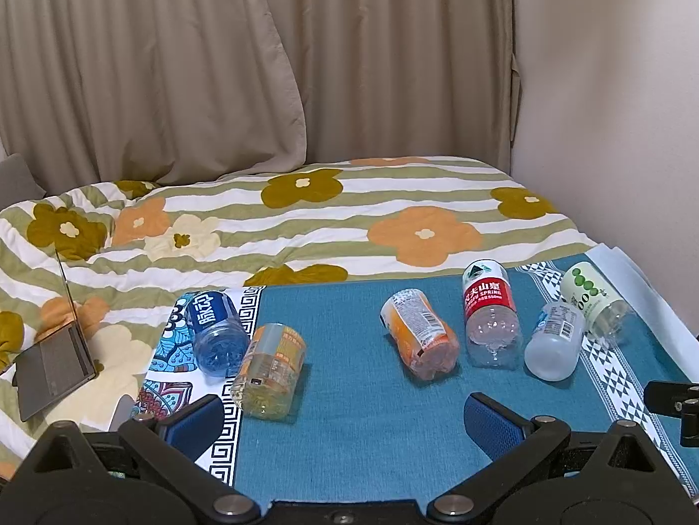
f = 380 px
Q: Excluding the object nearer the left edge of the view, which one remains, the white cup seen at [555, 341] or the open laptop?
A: the white cup
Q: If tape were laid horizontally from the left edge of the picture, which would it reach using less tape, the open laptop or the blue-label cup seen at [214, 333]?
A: the open laptop
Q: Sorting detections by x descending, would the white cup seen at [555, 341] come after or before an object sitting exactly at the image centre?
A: before
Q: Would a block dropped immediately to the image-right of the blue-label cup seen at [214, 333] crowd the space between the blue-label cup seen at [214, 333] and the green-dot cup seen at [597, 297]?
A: yes
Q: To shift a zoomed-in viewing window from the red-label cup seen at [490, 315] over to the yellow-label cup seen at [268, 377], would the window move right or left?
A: left
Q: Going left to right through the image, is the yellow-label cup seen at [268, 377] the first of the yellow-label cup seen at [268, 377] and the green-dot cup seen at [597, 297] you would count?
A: yes
